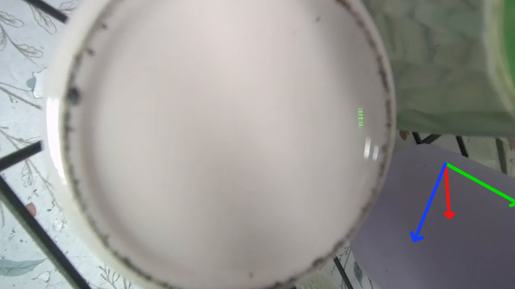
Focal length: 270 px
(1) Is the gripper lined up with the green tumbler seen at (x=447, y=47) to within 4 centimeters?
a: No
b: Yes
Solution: a
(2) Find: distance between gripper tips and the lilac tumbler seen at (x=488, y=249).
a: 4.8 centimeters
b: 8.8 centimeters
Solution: b
